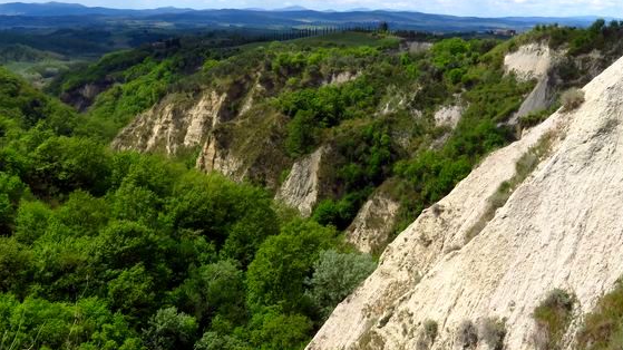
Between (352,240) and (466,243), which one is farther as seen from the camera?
(352,240)

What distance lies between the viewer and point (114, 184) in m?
38.1

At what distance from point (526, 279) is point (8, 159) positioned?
104ft

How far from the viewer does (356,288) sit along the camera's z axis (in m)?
23.6

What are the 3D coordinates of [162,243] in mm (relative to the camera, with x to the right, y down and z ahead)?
(-6925, 3173, 27812)

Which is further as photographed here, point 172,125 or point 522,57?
point 172,125

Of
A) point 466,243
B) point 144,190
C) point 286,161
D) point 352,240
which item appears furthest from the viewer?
point 286,161

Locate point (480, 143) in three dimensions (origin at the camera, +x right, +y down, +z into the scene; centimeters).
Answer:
(1284, -238, 3994)

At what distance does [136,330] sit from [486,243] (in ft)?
47.2

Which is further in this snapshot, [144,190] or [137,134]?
[137,134]

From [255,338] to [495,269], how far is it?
11.4 metres

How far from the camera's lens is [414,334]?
16.5 meters

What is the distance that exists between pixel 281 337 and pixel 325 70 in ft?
171

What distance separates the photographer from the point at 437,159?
39611mm

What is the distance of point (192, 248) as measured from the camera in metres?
30.7

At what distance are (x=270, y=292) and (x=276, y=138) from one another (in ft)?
94.4

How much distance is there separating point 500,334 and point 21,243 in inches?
819

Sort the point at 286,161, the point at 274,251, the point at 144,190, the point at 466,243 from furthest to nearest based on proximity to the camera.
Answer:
the point at 286,161 > the point at 144,190 > the point at 274,251 > the point at 466,243

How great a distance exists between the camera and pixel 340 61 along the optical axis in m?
71.7

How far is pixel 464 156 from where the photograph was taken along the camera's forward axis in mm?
38756

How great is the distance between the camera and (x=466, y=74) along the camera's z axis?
57.1 metres

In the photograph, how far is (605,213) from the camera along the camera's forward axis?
14804 mm

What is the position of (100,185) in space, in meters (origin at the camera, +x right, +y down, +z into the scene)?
(-13.39, 0.54, 38.11)
